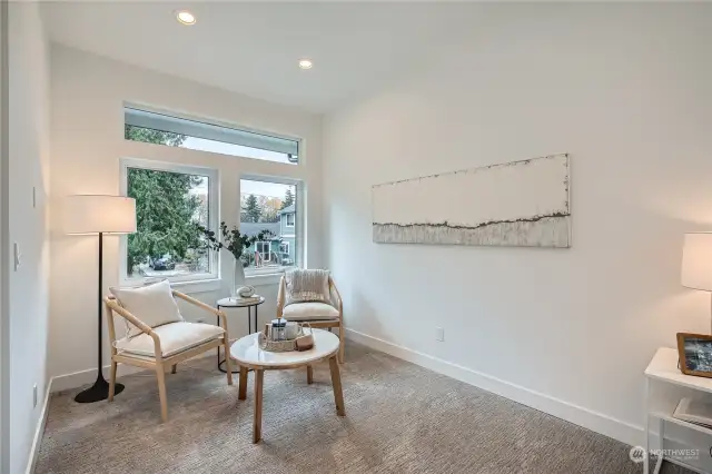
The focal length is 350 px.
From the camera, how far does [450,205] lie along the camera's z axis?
119 inches

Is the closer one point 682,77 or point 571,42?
point 682,77

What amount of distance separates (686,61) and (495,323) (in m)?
1.95

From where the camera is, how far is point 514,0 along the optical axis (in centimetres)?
247

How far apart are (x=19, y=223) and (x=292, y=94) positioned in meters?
2.83

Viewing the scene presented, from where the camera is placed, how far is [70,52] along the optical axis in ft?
9.53

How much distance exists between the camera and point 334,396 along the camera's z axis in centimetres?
257

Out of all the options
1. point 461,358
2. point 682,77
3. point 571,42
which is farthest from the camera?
point 461,358

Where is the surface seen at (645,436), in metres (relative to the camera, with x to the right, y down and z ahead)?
(1.54, 1.06, 1.87)

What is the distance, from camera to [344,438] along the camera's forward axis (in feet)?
6.98

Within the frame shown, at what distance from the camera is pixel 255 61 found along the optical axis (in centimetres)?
320

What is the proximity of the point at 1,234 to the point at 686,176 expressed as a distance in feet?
10.7

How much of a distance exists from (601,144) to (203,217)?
3564 mm

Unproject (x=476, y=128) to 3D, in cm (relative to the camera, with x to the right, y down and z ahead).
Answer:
(97, -87, 283)

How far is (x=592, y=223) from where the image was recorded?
221 centimetres

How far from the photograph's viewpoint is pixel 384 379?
2969mm

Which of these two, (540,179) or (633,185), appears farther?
(540,179)

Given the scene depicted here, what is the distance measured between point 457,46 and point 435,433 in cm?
295

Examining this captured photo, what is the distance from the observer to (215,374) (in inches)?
122

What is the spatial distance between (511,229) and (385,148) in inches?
63.1

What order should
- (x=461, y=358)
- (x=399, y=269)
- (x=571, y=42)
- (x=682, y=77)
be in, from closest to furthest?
(x=682, y=77)
(x=571, y=42)
(x=461, y=358)
(x=399, y=269)

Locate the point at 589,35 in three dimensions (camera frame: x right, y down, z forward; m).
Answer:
(1.47, -1.27, 2.21)

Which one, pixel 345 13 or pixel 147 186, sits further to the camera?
pixel 147 186
